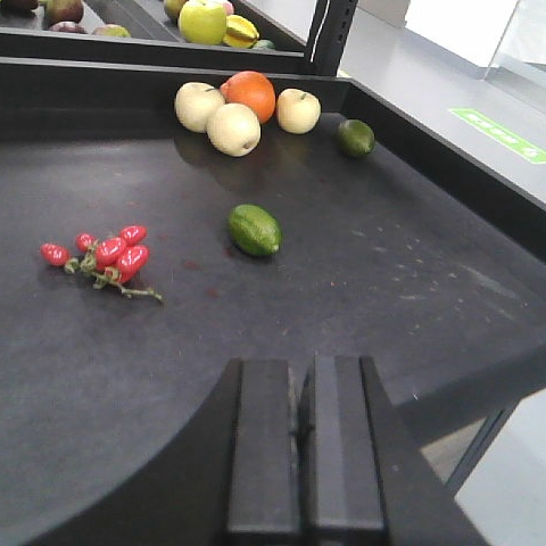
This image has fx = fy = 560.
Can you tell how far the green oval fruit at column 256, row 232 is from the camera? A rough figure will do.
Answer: About 0.66 metres.
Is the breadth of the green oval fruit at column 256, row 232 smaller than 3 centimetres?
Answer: No.
